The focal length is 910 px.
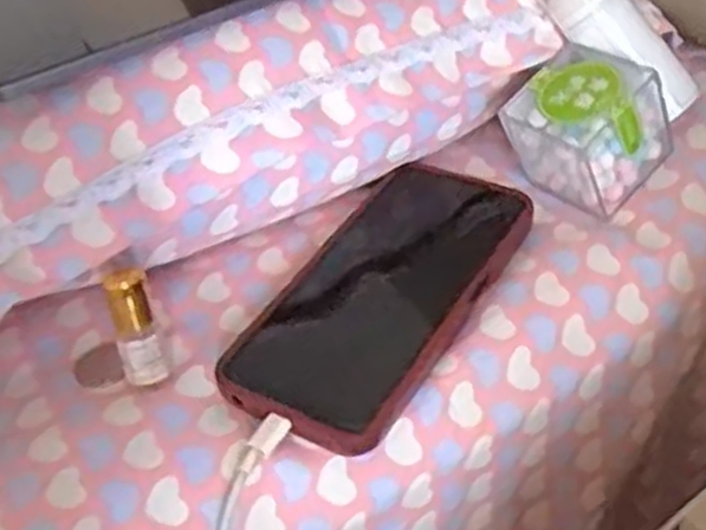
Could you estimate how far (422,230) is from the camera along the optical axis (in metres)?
0.491

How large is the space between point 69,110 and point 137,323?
3.84 inches

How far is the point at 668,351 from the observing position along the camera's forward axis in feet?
1.402

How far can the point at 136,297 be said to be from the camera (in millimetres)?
377

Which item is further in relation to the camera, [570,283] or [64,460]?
[570,283]

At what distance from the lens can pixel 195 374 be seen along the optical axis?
1.293ft

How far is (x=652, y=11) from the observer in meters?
0.483

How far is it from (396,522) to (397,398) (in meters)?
0.055

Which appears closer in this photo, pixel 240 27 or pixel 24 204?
pixel 24 204

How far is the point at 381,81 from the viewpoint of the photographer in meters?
0.426

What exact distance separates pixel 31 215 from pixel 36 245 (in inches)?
0.50

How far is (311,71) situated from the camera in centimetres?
41.9

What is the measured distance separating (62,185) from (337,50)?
14.0cm

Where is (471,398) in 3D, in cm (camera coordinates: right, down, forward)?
(5.0, 5.6, 38.4)

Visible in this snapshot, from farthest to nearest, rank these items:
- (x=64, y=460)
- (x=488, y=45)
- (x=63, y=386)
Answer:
(x=488, y=45) > (x=63, y=386) > (x=64, y=460)

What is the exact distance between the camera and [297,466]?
360 millimetres

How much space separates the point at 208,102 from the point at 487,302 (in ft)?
0.499

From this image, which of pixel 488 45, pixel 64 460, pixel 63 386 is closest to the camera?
pixel 64 460

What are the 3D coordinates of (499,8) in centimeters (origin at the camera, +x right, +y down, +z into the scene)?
(7.5, -13.0, 45.7)

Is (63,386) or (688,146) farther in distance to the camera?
(688,146)

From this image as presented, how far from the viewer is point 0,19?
0.571 metres

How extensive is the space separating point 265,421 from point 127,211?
10.6cm

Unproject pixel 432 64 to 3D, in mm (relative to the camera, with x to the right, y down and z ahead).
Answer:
(38, -96, 431)
